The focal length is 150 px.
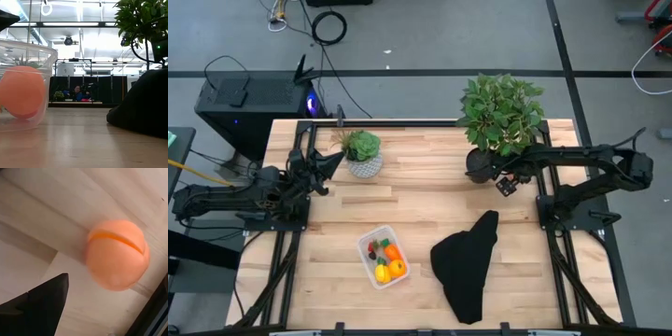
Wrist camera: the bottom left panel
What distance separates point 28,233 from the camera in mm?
121

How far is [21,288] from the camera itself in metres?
0.129

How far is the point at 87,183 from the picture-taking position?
0.120 metres

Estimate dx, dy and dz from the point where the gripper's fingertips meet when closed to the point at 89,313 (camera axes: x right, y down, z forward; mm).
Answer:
(-20, 40, 40)

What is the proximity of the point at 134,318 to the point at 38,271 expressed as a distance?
0.379 ft

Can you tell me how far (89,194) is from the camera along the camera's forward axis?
12.2 centimetres

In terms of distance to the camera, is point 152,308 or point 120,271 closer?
point 120,271

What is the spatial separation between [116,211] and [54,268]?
7.2 cm

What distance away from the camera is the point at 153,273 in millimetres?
152

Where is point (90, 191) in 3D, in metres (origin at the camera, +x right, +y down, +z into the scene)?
(0.005, -0.049, 0.122)

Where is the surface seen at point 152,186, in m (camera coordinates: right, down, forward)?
(0.062, -0.060, 0.129)

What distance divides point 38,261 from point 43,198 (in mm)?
49

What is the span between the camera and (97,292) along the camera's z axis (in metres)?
0.143

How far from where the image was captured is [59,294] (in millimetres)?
89

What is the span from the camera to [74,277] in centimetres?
13.5

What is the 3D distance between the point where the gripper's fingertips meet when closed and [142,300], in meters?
0.072

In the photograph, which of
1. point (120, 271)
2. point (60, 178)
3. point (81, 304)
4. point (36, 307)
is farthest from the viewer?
point (81, 304)

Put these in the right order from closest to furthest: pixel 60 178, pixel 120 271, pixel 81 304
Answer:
pixel 120 271
pixel 60 178
pixel 81 304

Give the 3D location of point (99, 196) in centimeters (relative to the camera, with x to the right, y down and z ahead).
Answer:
(1.3, -4.6, 12.4)

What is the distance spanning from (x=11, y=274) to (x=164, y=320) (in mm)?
155

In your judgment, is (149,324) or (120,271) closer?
(120,271)

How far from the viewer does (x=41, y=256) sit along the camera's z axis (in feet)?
0.414

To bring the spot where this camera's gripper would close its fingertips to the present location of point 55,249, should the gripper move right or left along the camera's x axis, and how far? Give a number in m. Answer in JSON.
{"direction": "left", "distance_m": 0.049}

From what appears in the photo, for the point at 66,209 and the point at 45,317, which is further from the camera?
the point at 66,209

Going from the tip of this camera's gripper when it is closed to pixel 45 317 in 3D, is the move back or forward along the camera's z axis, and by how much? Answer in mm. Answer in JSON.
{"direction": "back", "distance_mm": 32}

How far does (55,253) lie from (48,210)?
0.034m

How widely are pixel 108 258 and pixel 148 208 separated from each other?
74 millimetres
